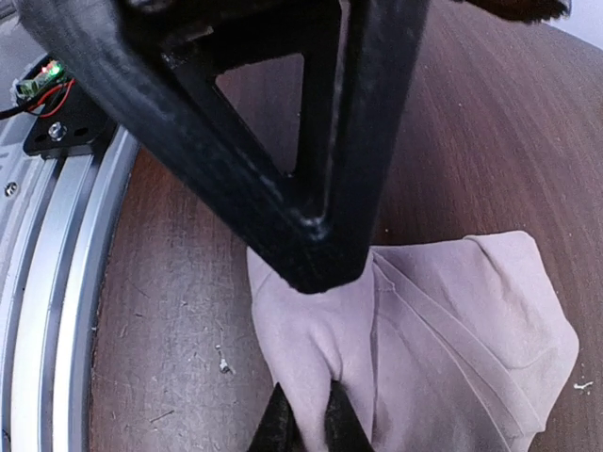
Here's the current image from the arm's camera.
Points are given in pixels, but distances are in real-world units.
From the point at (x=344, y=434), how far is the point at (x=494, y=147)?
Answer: Approximately 18.0 centimetres.
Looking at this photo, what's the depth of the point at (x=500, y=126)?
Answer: 18.0 centimetres.
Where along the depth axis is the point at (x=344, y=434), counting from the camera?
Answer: That's 6.2 centimetres.
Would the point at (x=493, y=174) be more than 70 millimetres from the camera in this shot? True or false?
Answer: True.
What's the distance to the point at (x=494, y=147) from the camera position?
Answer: 17.0 centimetres, roughly.
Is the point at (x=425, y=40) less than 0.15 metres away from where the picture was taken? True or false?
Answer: False.
